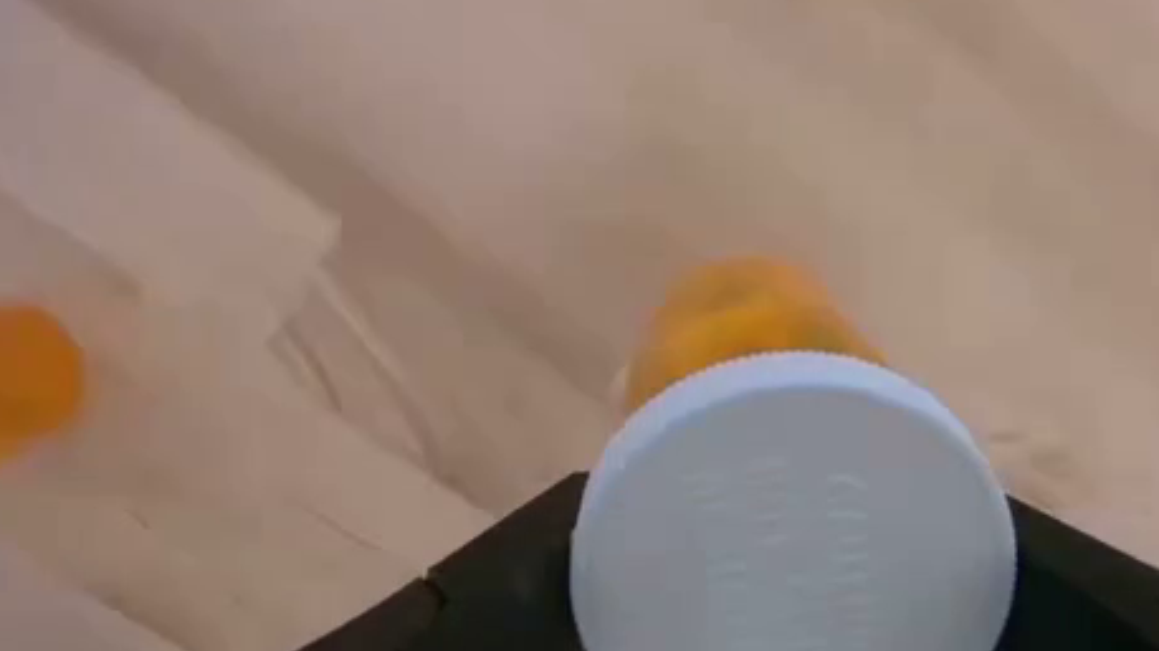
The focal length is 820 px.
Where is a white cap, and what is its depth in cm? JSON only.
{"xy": [793, 545], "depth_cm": 7.7}
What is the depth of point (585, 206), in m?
0.205
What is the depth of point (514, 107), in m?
0.198
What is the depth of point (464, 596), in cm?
6.9
